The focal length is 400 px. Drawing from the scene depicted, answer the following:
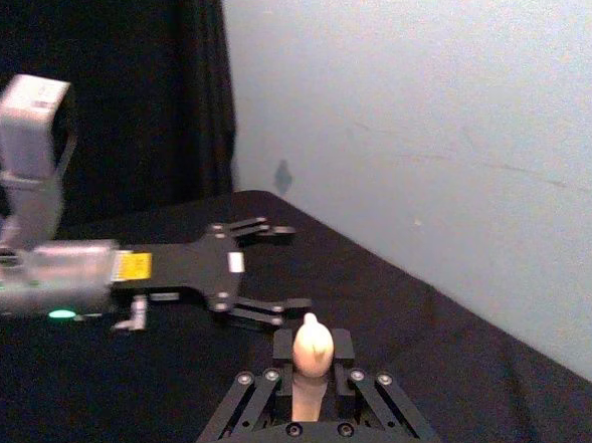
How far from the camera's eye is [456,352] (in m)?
0.405

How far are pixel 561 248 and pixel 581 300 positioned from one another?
5.1 centimetres

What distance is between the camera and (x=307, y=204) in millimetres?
730

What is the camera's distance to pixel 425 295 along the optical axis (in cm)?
49.4

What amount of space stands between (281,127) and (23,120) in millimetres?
581

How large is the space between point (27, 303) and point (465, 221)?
1.399ft

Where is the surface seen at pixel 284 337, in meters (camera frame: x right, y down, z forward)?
(-0.004, 0.044, 0.150)

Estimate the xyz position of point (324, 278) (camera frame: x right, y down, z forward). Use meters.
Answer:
(0.038, 0.077, 0.534)

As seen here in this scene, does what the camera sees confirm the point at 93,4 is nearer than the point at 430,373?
No

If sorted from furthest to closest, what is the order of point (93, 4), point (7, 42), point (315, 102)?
point (93, 4)
point (7, 42)
point (315, 102)

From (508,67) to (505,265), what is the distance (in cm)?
20.3

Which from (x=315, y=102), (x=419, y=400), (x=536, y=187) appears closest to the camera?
(x=419, y=400)

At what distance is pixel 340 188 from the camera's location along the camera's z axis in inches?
25.10

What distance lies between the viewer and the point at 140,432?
32.2cm

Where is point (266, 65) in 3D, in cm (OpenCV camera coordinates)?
(-5.4, -29.0, 73.1)

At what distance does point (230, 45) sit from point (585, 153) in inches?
27.62

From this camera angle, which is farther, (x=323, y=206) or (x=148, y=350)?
(x=323, y=206)

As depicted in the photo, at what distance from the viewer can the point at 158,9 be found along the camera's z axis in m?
0.787

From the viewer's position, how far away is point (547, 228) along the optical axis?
38.0cm

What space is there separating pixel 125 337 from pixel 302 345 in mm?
350

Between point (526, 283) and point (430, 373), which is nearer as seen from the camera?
point (430, 373)

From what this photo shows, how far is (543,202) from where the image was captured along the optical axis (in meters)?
0.377

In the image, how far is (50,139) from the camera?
0.629 ft
